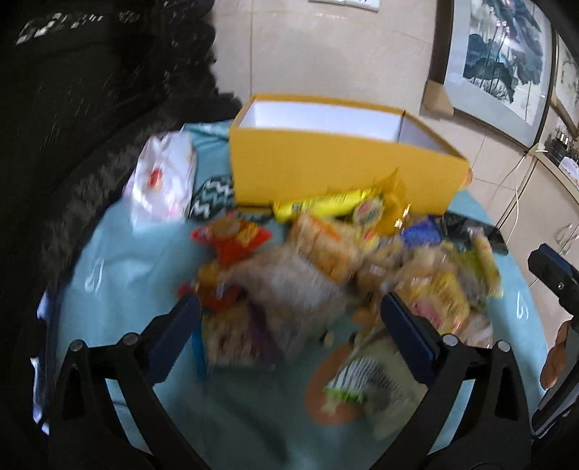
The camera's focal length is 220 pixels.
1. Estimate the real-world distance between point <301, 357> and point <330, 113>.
41.6 centimeters
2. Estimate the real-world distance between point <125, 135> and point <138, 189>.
15.8 centimeters
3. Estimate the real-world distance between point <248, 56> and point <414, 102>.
45.2 centimeters
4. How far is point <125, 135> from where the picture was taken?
28.6 centimeters
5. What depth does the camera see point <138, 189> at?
23.3 centimeters
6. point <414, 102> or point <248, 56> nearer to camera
Point <248, 56>
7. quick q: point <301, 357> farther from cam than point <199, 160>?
No
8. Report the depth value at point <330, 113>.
39.5 centimeters
